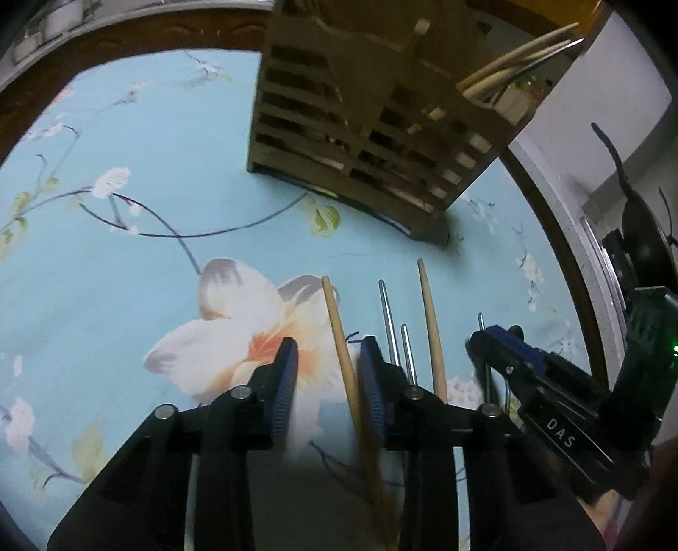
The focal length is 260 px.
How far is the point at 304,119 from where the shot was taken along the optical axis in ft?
0.439

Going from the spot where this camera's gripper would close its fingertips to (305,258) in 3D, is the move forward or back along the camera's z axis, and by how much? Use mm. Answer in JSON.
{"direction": "forward", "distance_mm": 25}

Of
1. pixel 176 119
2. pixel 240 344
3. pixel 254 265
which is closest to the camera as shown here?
pixel 240 344

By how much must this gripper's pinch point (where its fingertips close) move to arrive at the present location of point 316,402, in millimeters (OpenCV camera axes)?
(-5, 27, -10)

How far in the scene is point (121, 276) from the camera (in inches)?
4.45

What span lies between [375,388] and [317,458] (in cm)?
5.8

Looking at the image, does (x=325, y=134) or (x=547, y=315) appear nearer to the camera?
(x=325, y=134)

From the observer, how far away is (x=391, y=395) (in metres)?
0.079

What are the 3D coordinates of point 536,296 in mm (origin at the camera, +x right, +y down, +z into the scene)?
(242, 21, 229)

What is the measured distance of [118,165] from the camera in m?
0.140

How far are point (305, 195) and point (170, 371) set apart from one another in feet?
0.462

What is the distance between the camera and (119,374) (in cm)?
9.3

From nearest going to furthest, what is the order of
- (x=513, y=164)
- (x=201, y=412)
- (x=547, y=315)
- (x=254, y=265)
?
(x=201, y=412) → (x=254, y=265) → (x=547, y=315) → (x=513, y=164)

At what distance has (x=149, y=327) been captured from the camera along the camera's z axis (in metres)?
0.109

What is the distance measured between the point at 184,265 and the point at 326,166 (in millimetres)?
107

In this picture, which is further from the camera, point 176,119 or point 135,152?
point 176,119

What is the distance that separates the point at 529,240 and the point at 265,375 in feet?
1.209

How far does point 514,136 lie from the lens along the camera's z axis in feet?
0.335

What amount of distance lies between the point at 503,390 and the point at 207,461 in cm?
20.9

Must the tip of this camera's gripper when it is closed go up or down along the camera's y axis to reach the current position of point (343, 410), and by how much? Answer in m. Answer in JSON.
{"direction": "down", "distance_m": 0.033}

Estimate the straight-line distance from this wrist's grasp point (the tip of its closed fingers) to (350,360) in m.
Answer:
0.017

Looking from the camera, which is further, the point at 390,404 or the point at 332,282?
the point at 332,282

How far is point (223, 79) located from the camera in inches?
9.08

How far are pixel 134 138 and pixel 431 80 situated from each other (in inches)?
8.90

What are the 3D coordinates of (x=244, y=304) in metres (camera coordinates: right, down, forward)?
(-0.043, 0.013, 0.132)

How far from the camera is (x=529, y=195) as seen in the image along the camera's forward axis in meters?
0.377

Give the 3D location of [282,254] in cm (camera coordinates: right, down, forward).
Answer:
(-2.6, -1.4, 15.2)
